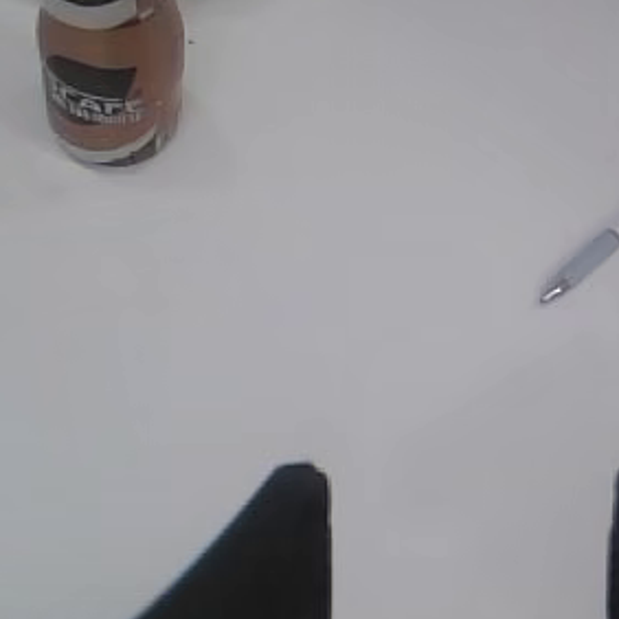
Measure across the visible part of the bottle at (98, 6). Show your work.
True span ≈ 4.9 cm
Opposite edges: (42, 6), (176, 6)
Span in pixels = 176 - 42 = 134 px
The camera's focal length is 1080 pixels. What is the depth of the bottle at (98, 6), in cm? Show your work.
Distance from the camera = focal length · true span / span in pixels = 1080 · 4.9 / 134 = 39.5 cm
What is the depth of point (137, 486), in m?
0.45
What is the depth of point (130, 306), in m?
0.48
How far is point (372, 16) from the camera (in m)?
0.57
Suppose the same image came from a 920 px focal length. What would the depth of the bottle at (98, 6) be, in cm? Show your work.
Distance from the camera = focal length · true span / span in pixels = 920 · 4.9 / 134 = 33.6 cm
